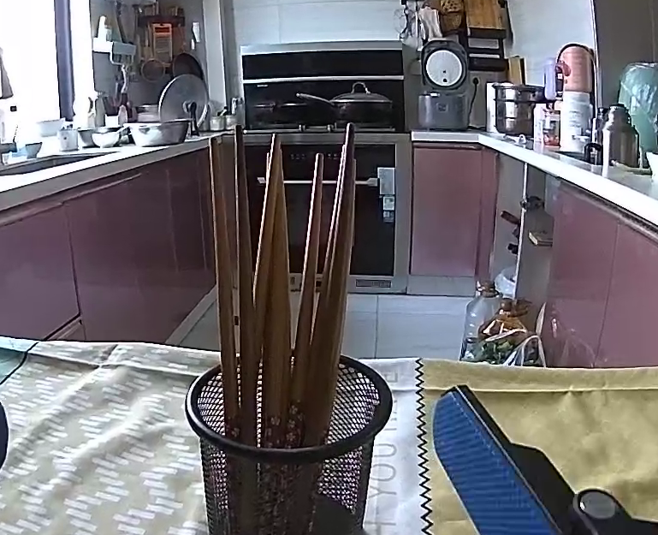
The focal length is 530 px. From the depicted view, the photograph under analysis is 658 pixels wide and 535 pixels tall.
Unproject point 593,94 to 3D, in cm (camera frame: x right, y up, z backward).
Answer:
(98.0, 59.2, -165.1)

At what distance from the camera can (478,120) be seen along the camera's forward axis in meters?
2.761

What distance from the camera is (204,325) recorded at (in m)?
2.242

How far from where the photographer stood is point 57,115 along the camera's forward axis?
2.221 m

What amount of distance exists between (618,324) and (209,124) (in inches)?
88.76

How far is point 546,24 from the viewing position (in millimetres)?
2056

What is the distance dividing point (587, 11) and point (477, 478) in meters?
2.005

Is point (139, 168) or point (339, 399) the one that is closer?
point (339, 399)

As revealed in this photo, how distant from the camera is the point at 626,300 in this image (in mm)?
908

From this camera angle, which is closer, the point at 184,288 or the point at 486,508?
the point at 486,508

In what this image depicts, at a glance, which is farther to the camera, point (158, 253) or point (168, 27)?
point (168, 27)

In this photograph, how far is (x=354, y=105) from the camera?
2.517m

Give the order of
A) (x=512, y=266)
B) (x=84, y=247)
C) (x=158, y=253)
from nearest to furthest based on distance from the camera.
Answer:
(x=84, y=247) < (x=158, y=253) < (x=512, y=266)

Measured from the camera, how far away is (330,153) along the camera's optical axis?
246.1cm

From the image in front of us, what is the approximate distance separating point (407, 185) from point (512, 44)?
110.9cm

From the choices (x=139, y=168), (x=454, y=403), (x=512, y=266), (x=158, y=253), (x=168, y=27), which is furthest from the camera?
(x=168, y=27)

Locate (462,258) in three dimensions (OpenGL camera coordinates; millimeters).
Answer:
(669, 39, -2564)

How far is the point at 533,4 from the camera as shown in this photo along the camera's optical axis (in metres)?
2.179

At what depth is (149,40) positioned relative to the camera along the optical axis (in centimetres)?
260.8

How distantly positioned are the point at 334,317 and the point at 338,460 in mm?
79

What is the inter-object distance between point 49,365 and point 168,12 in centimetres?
286.4

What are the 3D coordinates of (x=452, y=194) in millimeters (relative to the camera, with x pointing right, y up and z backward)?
(596, 337, -2453)

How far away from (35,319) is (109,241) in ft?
1.377
